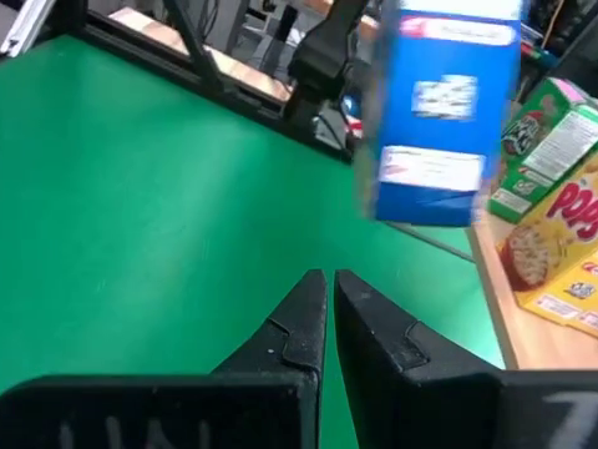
Give me the range from the camera to the point at [228, 40].
A. 341.8 inches
B. 174.2 inches
C. 45.2 inches
D. 88.8 inches

D

Depth of the point at [531, 107] from the viewer?
A. 4.3 inches
B. 28.6 inches
C. 15.2 inches
D. 8.1 inches

C

Estimate how far from the lens the point at [102, 53] is.
A. 45.2 inches
B. 12.0 inches
C. 23.2 inches

C

How far into the scene is the point at [594, 348], counting from the camera?
A. 12.3 inches
B. 7.9 inches

A

In this image, is the point at [106, 280] over 9 inches away from the camera?
A. Yes
B. No

A

